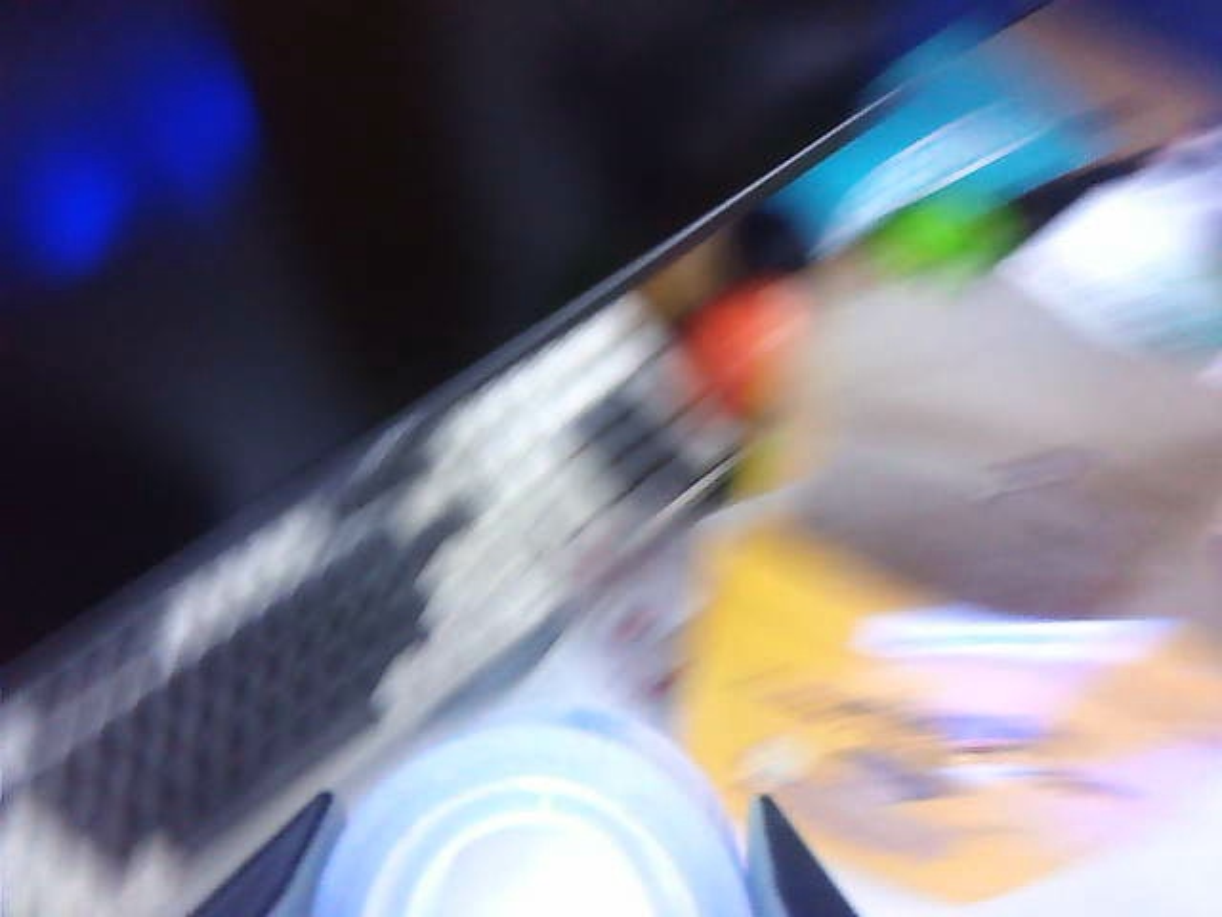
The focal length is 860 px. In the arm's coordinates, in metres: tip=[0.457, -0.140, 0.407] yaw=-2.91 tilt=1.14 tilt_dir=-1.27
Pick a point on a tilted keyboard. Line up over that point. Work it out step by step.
Tilted keyboard: at (382, 614)
Where the gripper would land: (544, 810)
Gap right in the image ~ -0.169 m
Gap up in the image ~ 0.183 m
Image right, in the arm's axes = (cos(yaw), sin(yaw)) = (cos(-2.91), sin(-2.91)) = (-0.973, -0.230)
Image up, in the arm's axes = (-sin(yaw), cos(yaw)) = (0.230, -0.973)
Move = gap right * image right + gap up * image up = -0.169 * (-0.973, -0.230) + 0.183 * (0.230, -0.973) = (0.207, -0.139) m
Goal = tip + move = (0.457, -0.140) + (0.207, -0.139) = (0.664, -0.279) m
Length of the move = sqrt(0.207**2 + (-0.139)**2) = 0.249 m
Already lined up (within 0.02 m)? 0.249 >= 0.02, so no
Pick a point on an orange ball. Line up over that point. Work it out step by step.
Orange ball: at (736, 342)
Where the gripper would land: (544, 810)
Gap right in the image ~ 0.031 m
Gap up in the image ~ 0.312 m
Image right, in the arm's axes = (cos(yaw), sin(yaw)) = (cos(-2.91), sin(-2.91)) = (-0.973, -0.230)
Image up, in the arm's axes = (-sin(yaw), cos(yaw)) = (0.230, -0.973)
Move = gap right * image right + gap up * image up = 0.031 * (-0.973, -0.230) + 0.312 * (0.230, -0.973) = (0.042, -0.311) m
Goal = tip + move = (0.457, -0.140) + (0.042, -0.311) = (0.499, -0.451) m
Length of the move = sqrt(0.042**2 + (-0.311)**2) = 0.314 m
Already lined up (within 0.02 m)? 0.314 >= 0.02, so no
